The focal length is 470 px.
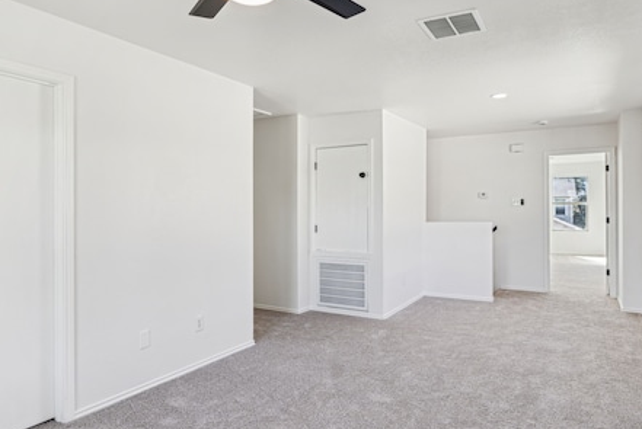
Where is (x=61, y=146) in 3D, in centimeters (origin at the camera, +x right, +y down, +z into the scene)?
(-153, -41, 276)

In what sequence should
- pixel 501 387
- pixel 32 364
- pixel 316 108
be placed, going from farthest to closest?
pixel 316 108 > pixel 501 387 > pixel 32 364

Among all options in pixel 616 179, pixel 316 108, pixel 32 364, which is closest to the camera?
pixel 32 364

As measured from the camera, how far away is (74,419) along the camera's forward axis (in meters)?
2.81

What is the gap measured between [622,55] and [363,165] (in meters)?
2.68

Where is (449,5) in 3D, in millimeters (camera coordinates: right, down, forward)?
(691, -1130, 2474)

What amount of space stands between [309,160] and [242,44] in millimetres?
2609

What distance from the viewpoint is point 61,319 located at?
110 inches

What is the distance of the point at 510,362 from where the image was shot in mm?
3767

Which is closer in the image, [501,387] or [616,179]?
[501,387]

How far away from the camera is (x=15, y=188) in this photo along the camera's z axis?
8.61 feet

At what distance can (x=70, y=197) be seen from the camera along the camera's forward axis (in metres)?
2.79

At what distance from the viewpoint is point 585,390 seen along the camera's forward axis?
3.20m

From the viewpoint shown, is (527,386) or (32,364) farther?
(527,386)

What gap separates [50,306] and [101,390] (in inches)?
25.1

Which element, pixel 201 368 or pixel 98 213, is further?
pixel 201 368

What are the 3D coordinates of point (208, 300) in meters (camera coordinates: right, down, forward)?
(-0.90, 0.69, 3.81)

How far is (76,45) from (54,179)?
0.82 meters

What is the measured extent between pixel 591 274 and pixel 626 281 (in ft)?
10.3

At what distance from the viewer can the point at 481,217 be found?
23.0ft

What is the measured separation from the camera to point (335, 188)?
5487 mm

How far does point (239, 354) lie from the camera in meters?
4.03

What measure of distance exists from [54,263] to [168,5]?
163 centimetres
